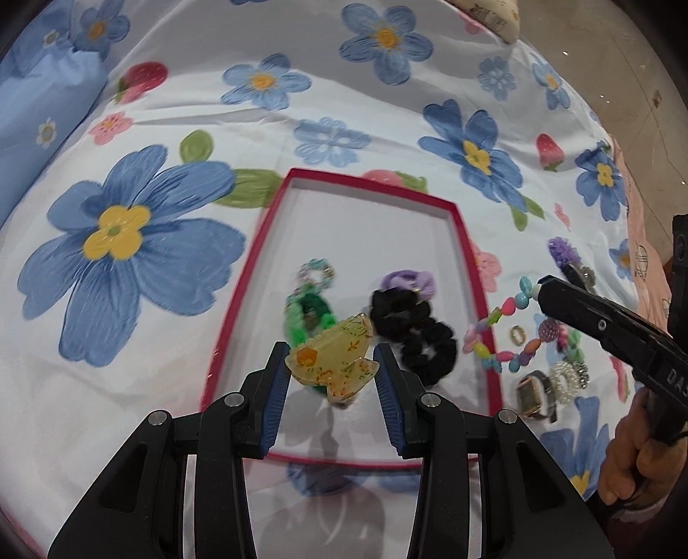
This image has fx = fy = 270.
For this image, determine the depth of the spot at (363, 338). (in cm) Tell me briefly.
Its depth is about 11.6cm.
Find the depth of the spot at (487, 208). (in cm) Tell me briefly.
The spot at (487, 208) sits about 35.5cm away.
what depth is the spot at (158, 275) at
(in cm) Tell me briefly.
Roughly 19.4cm.
How far does the spot at (298, 452) lie from the point of view of this shot (cm)? Tell me briefly.
Maybe 15.1cm.
Guess how far the spot at (220, 276) is from the lens. (in cm) Tell me briefly.
Roughly 21.1cm.
How much distance separates the camera from the spot at (528, 190) (cm)? Tell me briefly.
Maybe 46.0cm.
